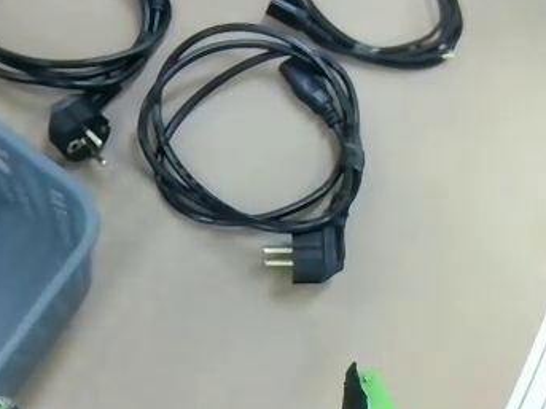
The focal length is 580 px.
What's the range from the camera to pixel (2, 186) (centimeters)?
~33.4 centimeters.
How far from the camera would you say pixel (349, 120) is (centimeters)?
~41.1 centimeters.
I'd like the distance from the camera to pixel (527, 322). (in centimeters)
~41.9 centimeters.
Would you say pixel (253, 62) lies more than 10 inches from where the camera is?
Yes.
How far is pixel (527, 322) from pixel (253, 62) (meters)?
~0.288 meters.
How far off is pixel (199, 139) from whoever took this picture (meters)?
~0.402 meters.
